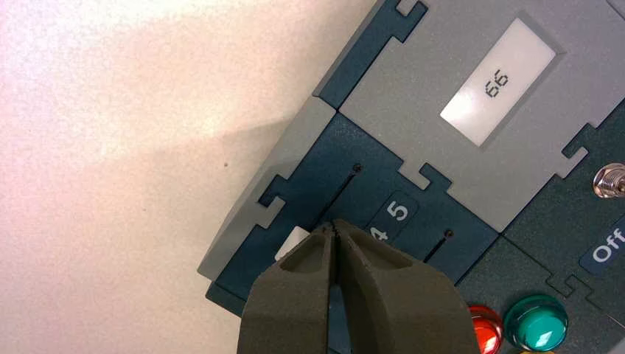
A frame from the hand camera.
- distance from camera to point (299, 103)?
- 21.9 centimeters
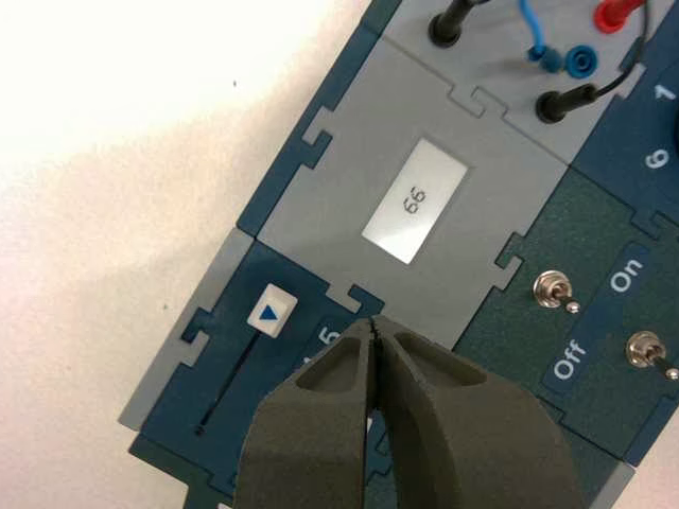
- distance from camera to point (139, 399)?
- 19.6 centimeters
